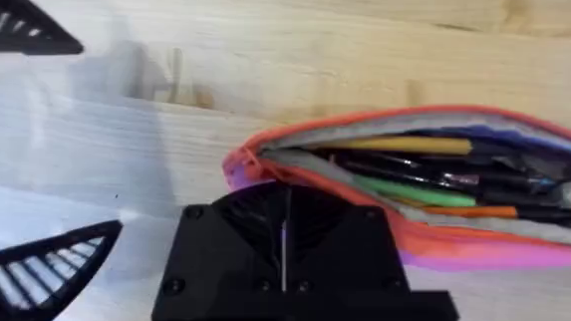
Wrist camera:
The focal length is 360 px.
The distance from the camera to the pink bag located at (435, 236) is 214 millimeters.
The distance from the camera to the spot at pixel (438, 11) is 281 millimeters.
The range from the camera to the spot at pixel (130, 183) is 293 millimeters.
